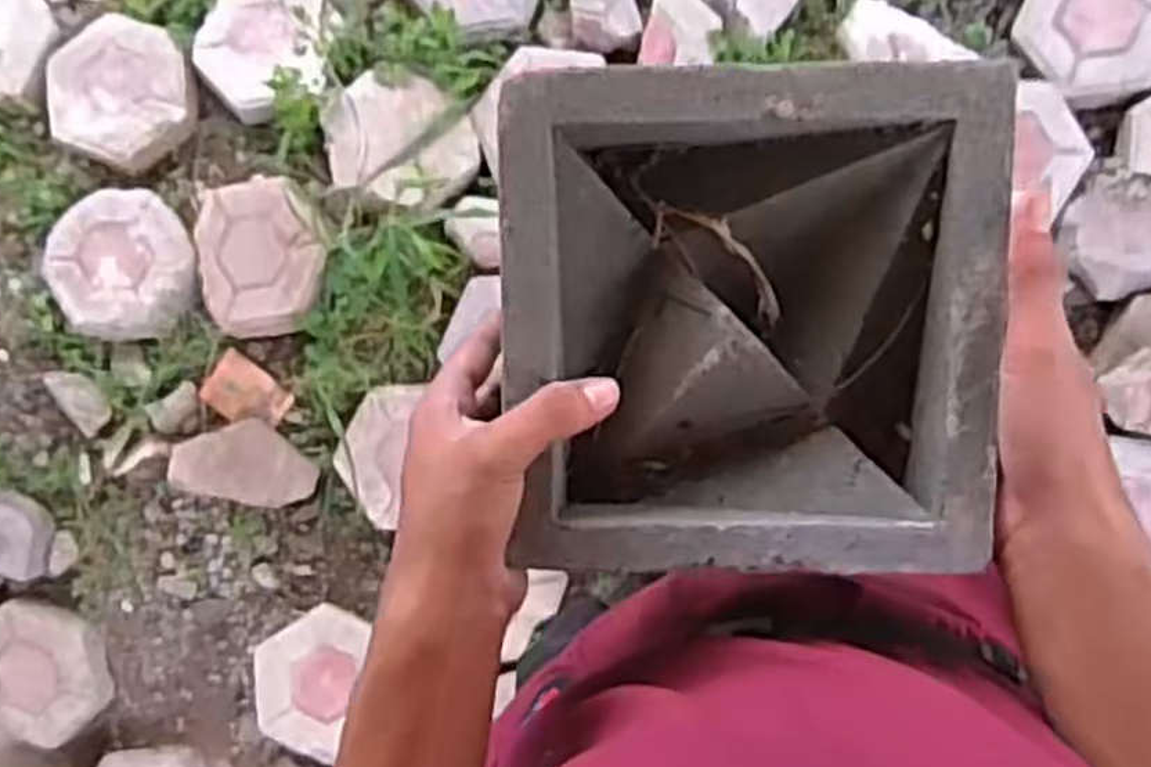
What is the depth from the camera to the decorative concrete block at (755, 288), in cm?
44.2
